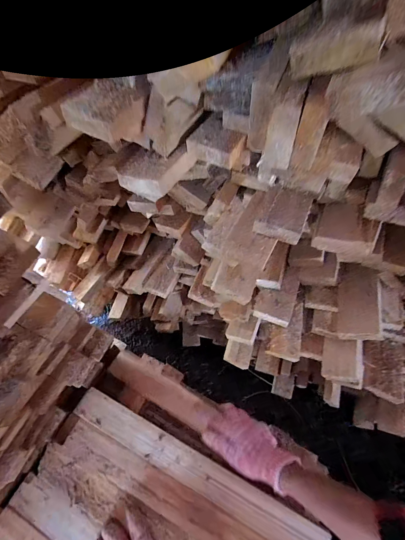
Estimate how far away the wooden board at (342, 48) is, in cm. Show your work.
Edge pixels: (289, 58), (383, 33)
True size ≈ 6.0 cm
Apparent size = sqrt((383 - 289)^2 + (58 - 33)^2) = 97 px
Focal length ≈ 280 px
Depth = focal length * true size / apparent size = 280 * 6.0 / 97 = 17.3 cm
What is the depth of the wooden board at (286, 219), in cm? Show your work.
Edge pixels: (291, 189), (274, 238)
True size ≈ 5.9 cm
Apparent size = sqrt((291 - 274)^2 + (238 - 189)^2) = 52 px
Depth = focal length * true size / apparent size = 280 * 5.9 / 52 = 31.8 cm
